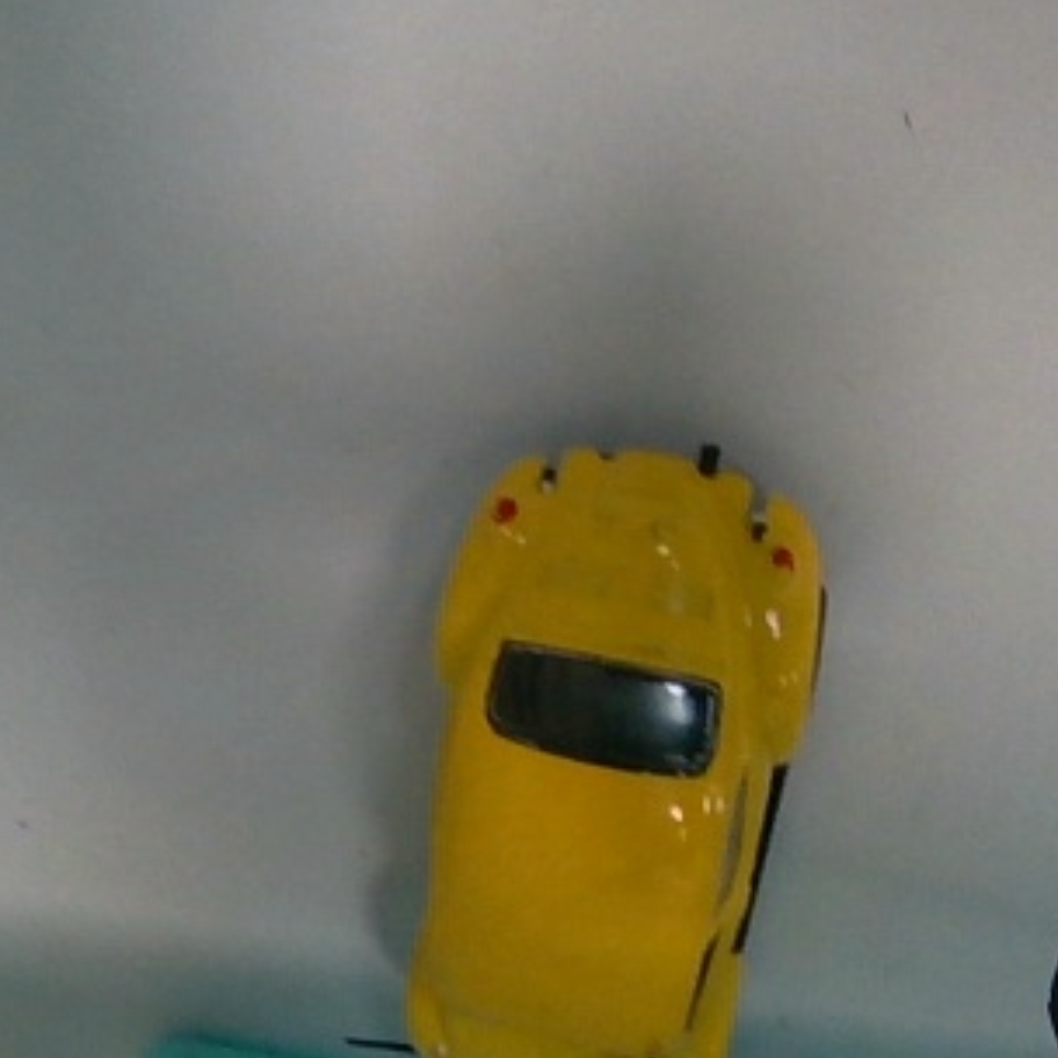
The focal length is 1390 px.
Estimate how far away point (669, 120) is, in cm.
16.0
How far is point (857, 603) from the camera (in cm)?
17.8
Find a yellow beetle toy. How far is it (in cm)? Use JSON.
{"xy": [624, 784], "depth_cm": 15.4}
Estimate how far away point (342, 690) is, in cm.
21.1
